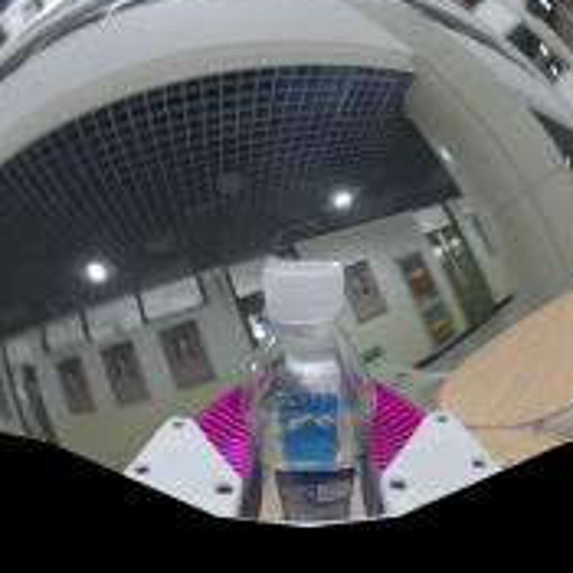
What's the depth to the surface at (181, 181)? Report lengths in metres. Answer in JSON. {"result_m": 2.052}
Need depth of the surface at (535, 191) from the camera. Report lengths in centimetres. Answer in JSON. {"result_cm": 124.7}
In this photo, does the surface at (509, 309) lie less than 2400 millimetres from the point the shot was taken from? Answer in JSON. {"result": false}
